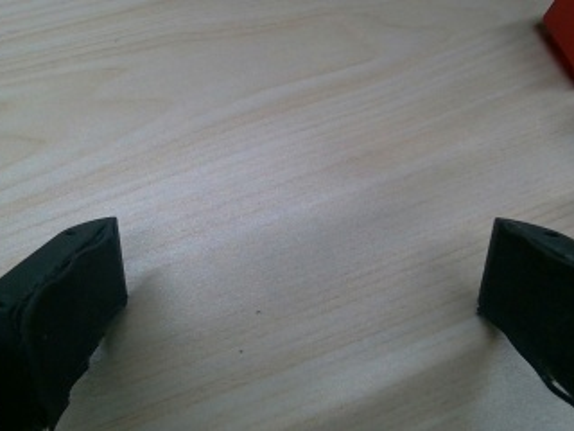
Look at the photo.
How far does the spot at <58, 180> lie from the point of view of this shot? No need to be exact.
From the viewpoint of this photo, the spot at <58, 180> is 11 cm away.
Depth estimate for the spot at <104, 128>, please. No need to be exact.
The spot at <104, 128> appears at a camera distance of 12 cm.
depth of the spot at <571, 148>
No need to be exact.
Looking through the camera, the spot at <571, 148> is about 12 cm away.
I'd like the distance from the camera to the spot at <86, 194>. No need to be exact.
Looking through the camera, the spot at <86, 194> is about 11 cm away.
